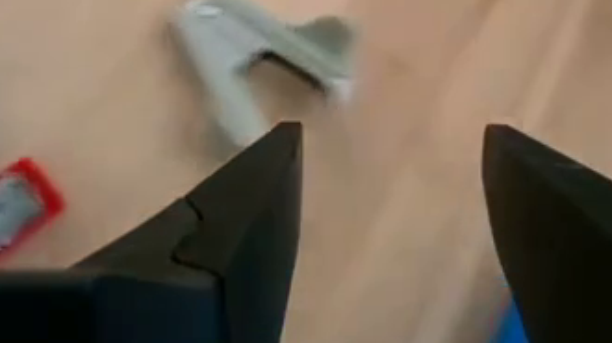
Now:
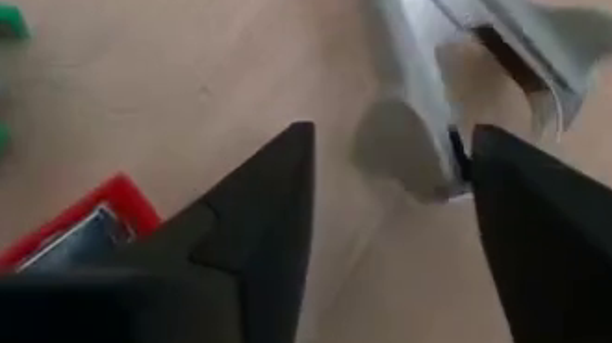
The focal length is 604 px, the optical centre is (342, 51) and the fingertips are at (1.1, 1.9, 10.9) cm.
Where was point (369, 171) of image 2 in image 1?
[197, 152]
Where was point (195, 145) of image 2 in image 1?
[82, 137]
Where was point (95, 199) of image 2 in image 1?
[8, 173]
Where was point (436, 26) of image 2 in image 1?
[232, 59]
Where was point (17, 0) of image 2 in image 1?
out of view
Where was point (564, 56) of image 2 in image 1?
[325, 57]
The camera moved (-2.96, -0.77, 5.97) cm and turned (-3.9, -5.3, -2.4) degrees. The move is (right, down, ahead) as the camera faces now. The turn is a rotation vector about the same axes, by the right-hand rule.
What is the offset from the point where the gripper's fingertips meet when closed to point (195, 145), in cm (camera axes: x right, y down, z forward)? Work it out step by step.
Same point in image 1: (82, 137)
Lens distortion: small
Corrected for the turn = (82, 137) rotated by (3.9, 5.3, 2.4) degrees = (145, 84)
Disparity in y = 84 - 145 = -61 px
Pixels from centre = 84 - 51 = 33 px
Depth = (focal length × move down - pixels from centre × move ahead) / disparity = (604 × (-0.77) - 33 × 5.97) / (-61) = (-465.08 - 197.01) / (-61) = -662.09 / (-61) = 10.9 cm
Right of the camera = (x - centre x) × depth / focal length = (195 - 342) × 10.9 / 604 = -2.7 cm
Down from the camera = (y - centre y) × depth / focal length = (145 - 51) × 10.9 / 604 = 1.7 cm
From the fingertips = (right, down, depth) - fingertips = (-2.7, 1.7, 10.9) - (1.1, 1.9, 10.9) = (-3.8, -0.2, 0.0) cm
Between the fingers? maybe
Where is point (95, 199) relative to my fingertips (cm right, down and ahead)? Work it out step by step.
Same point in image 1: (8, 173)
Lens distortion: small
Corrected for the turn = (8, 173) rotated by (3.9, 5.3, 2.4) degrees = (77, 114)
Disparity in y = 114 - 199 = -85 px
Pixels from centre = 114 - 51 = 63 px
Depth = (focal length × move down - pixels from centre × move ahead) / disparity = (604 × (-0.77) - 63 × 5.97) / (-85) = (-465.08 - 376.11) / (-85) = -841.19 / (-85) = 9.9 cm
Right of the camera = (x - centre x) × depth / focal length = (95 - 342) × 9.9 / 604 = -4.0 cm
Down from the camera = (y - centre y) × depth / focal length = (199 - 51) × 9.9 / 604 = 2.4 cm
From the fingertips = (right, down, depth) - fingertips = (-4.0, 2.4, 9.9) - (1.1, 1.9, 10.9) = (-5.1, 0.5, -1.0) cm
Between the fingers? no
